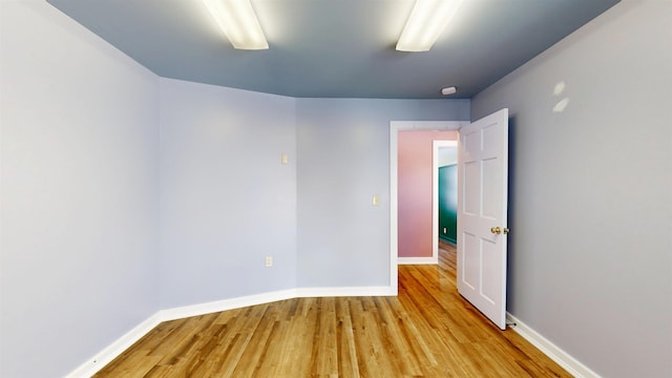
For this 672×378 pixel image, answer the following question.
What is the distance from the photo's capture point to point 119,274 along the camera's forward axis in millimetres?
2117

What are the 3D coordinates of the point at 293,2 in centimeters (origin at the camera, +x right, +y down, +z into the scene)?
(-24, -104, 152)

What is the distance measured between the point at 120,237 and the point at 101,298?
0.44 metres

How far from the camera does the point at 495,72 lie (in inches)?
98.3

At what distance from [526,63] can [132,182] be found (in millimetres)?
3440

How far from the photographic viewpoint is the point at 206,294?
276 centimetres

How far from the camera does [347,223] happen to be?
10.6ft

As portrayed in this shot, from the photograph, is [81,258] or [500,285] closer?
[81,258]

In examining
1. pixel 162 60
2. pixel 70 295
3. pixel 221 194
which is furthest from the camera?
pixel 221 194

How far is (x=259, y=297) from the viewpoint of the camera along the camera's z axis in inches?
117

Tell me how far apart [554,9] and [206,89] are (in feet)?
9.31

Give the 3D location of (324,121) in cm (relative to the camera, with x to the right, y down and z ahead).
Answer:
(-13, -80, 321)

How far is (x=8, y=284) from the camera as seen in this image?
1387mm

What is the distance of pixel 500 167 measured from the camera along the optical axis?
2406mm

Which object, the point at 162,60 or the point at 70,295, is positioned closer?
the point at 70,295

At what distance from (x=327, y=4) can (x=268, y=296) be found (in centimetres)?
278

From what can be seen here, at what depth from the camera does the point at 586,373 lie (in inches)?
69.6

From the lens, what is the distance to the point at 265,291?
9.91 feet

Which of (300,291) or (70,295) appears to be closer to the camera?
(70,295)

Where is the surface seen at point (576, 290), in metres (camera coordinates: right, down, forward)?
(1.64, 0.69, 1.86)

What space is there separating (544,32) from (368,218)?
2.25 metres

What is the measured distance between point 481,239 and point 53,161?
3374 mm

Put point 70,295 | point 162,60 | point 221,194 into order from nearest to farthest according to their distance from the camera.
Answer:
point 70,295, point 162,60, point 221,194
